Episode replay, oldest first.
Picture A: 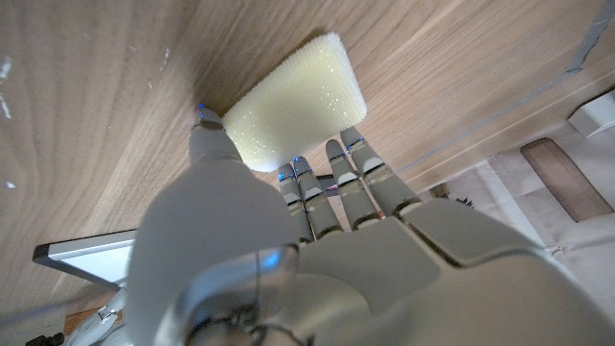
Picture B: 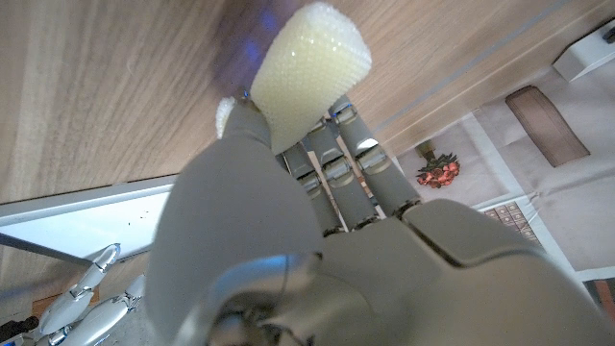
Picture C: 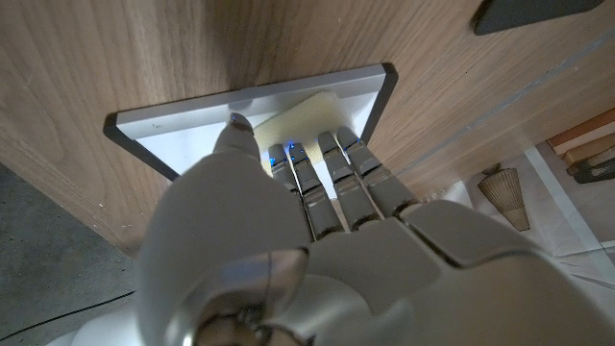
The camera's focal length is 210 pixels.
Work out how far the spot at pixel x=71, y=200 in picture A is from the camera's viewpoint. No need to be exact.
163 mm.
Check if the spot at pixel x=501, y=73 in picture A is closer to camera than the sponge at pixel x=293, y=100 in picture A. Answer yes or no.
No.
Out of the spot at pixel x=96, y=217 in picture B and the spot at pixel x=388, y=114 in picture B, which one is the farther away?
The spot at pixel x=388, y=114 in picture B.
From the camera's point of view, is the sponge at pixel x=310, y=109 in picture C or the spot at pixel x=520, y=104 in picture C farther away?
The spot at pixel x=520, y=104 in picture C.
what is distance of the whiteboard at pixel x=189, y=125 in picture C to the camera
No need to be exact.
158 mm.
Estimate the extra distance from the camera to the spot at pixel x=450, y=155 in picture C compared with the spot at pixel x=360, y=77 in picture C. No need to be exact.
210 mm.
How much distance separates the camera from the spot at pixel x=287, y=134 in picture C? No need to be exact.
147 mm.
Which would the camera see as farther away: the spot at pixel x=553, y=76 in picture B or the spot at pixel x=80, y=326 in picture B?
The spot at pixel x=553, y=76 in picture B.
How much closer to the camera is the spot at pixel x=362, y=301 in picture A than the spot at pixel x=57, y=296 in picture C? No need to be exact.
631 mm.
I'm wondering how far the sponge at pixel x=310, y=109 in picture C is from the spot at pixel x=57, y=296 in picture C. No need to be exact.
1032 mm.
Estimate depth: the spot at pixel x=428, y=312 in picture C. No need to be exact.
49 mm.
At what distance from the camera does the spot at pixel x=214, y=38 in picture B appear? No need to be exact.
124 mm.
